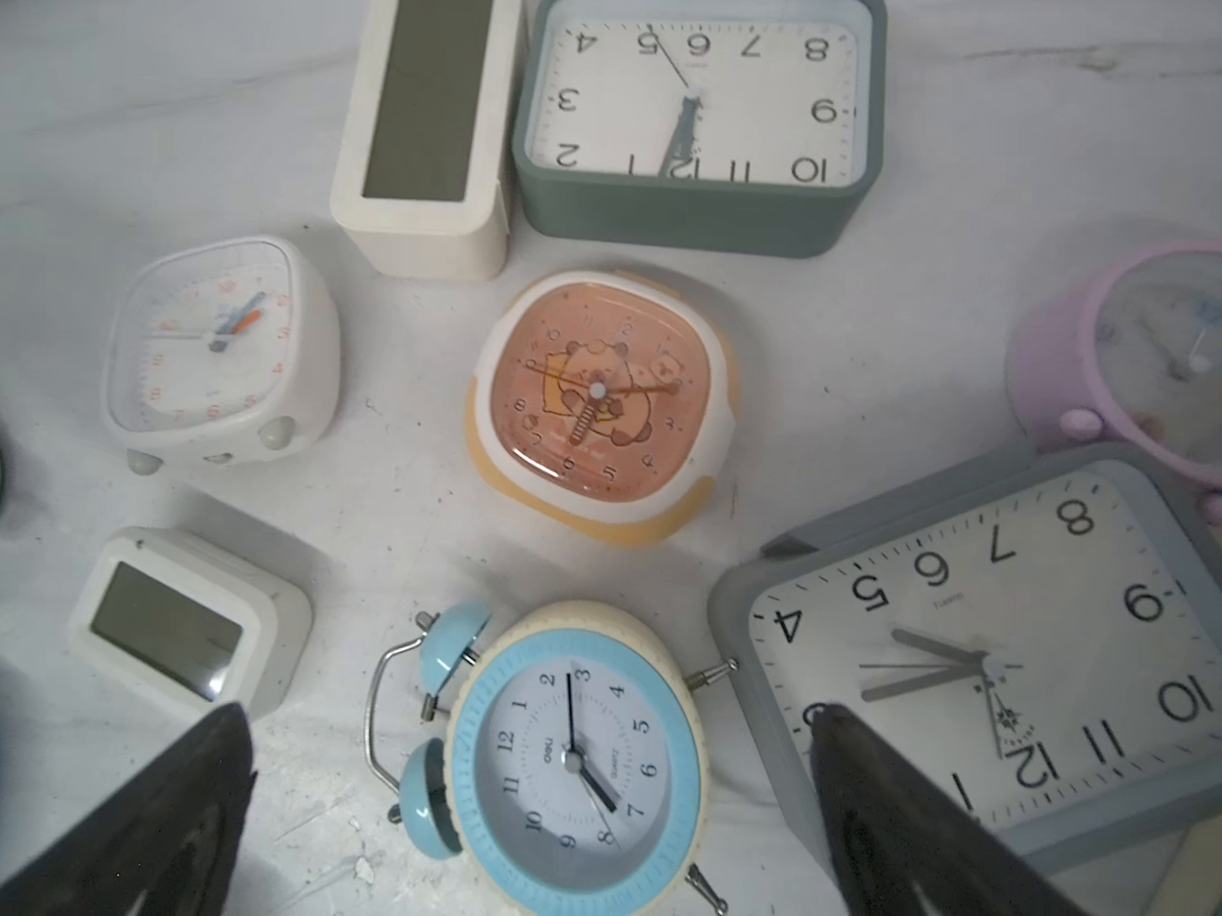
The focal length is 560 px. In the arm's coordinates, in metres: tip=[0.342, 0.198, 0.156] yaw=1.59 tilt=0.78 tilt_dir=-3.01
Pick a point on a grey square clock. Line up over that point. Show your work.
Grey square clock: at (1018, 660)
Where the gripper would land: (566, 674)
Error right in the picture ≈ 0.144 m
Error up in the picture ≈ 0.005 m
Picture right, in the arm's axes = (cos(yaw), sin(yaw)) = (cos(1.59), sin(1.59)) = (-0.019, 1.000)
Picture up, in the arm's axes = (-sin(yaw), cos(yaw)) = (-1.000, -0.019)
Move = error right * picture right + error up * picture up = 0.144 * (-0.019, 1.000) + 0.005 * (-1.000, -0.019) = (-0.008, 0.144) m
Goal = tip + move = (0.342, 0.198) + (-0.008, 0.144) = (0.334, 0.342) m
Length of the move = sqrt((-0.008)^2 + 0.144^2) = 0.144 m
Lined up to begin with (within 0.02 m)? 0.144 >= 0.02, so no
